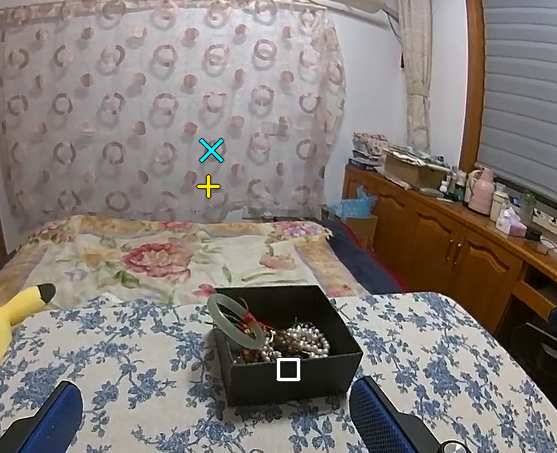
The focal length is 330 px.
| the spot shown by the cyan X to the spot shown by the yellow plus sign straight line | 0.24 m |
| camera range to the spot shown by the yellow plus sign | 2.17 m |
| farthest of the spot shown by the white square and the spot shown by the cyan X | The spot shown by the cyan X |
